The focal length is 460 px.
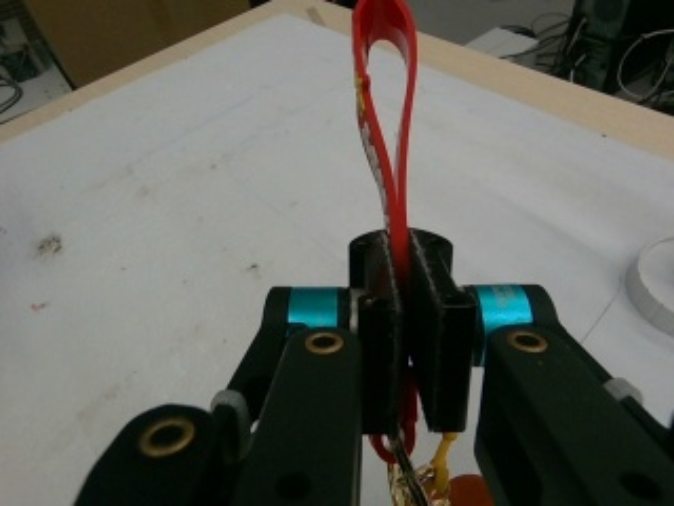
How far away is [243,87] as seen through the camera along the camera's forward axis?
434mm

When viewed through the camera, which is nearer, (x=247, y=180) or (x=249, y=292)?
(x=249, y=292)

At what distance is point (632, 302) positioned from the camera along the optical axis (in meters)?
0.230

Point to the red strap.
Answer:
[388, 117]

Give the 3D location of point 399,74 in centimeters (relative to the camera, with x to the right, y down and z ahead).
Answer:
(5.6, -15.9, 40.7)

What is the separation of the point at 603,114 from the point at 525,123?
6.3 cm

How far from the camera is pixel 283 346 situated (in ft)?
0.269

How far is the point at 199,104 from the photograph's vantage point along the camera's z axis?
1.396ft

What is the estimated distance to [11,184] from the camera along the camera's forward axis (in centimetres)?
38.3

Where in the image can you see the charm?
(462, 492)

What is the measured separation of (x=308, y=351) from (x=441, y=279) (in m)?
0.030

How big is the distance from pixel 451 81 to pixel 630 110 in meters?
0.140

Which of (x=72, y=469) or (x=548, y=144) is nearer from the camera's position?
(x=72, y=469)

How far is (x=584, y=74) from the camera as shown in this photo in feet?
4.568

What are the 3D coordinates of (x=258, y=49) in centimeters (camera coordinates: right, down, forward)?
(-8.3, -21.4, 48.3)

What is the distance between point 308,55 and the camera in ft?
1.498

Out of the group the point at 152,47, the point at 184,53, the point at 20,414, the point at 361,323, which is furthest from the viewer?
the point at 152,47

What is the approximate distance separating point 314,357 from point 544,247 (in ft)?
0.758

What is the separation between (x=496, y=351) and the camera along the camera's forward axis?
0.068 metres
